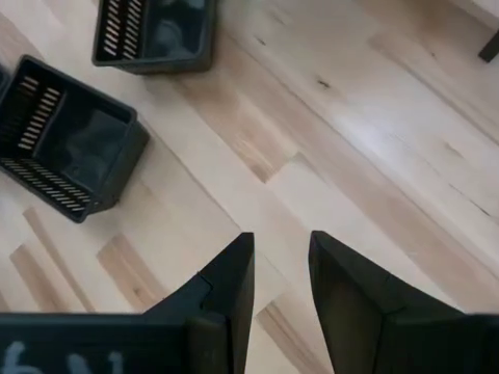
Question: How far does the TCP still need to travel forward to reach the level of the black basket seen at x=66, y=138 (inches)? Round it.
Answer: 11 inches

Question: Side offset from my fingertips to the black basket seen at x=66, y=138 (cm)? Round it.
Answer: Left 22 centimetres

